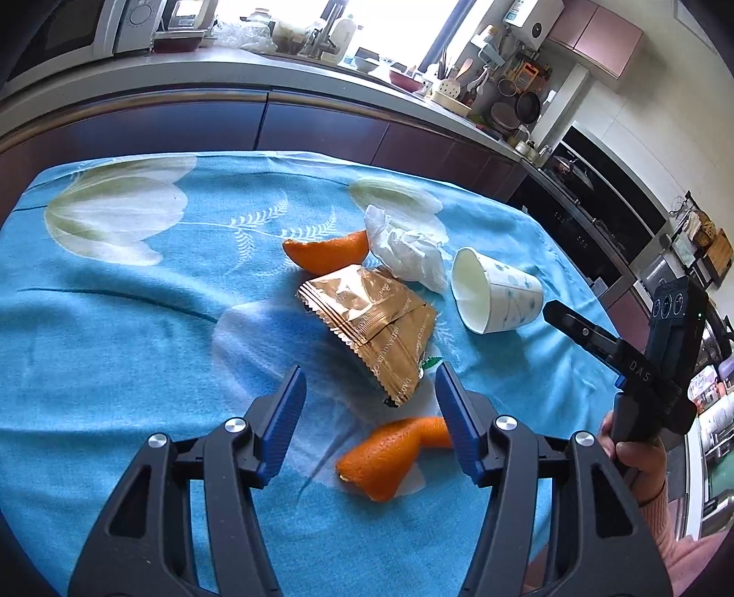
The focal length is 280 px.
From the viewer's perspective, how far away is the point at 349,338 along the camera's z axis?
142 mm

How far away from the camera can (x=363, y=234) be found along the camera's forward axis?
0.676 ft

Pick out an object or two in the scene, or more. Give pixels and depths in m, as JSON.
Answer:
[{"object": "crumpled white tissue", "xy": [408, 250], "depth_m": 0.210}, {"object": "orange peel", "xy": [328, 253], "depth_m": 0.182}, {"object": "kitchen counter", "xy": [275, 77], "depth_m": 0.374}, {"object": "tipped paper cup", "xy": [496, 289], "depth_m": 0.211}, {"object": "gold foil wrapper", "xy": [371, 321], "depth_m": 0.153}, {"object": "oven", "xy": [562, 229], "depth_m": 1.218}]

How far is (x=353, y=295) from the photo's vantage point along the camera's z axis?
16.2cm

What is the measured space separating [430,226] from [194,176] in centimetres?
26.0

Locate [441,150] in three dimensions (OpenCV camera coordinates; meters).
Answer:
(0.239, -0.494, 0.842)

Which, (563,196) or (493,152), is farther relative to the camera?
(563,196)

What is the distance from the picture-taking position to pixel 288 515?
3.81 inches

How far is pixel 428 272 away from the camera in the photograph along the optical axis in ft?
0.761

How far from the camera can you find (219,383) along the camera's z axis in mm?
125

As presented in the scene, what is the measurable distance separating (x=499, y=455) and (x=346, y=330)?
97 millimetres

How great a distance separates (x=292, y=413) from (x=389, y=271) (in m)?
0.138

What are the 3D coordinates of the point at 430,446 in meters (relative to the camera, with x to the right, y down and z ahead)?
(0.033, 0.081, 0.138)

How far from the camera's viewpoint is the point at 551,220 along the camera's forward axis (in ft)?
4.084

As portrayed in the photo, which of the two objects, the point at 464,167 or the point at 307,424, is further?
the point at 464,167

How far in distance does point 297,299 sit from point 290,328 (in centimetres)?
2.4

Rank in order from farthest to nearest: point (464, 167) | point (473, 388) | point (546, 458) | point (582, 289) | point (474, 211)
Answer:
point (464, 167)
point (582, 289)
point (474, 211)
point (473, 388)
point (546, 458)

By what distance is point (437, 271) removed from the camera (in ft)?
0.785
